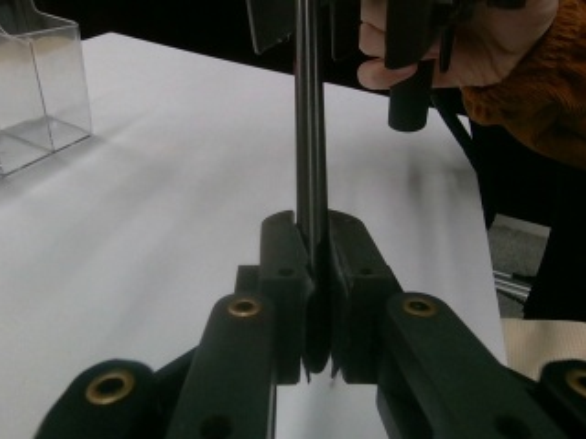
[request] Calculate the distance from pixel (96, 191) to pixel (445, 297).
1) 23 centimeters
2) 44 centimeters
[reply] 1)
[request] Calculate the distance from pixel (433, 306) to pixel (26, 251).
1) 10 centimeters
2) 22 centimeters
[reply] 2)
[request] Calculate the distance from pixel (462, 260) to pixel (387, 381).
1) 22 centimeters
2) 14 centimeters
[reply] 1)
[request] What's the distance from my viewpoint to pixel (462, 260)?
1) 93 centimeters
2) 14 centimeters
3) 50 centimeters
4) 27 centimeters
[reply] 4)
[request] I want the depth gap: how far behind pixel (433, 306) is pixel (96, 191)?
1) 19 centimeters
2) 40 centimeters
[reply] 1)
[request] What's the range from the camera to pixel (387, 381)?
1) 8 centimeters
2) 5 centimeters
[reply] 1)
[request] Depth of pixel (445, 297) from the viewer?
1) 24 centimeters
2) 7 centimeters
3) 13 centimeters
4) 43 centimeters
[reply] 1)
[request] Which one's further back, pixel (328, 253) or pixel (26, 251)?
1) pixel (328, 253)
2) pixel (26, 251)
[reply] 2)
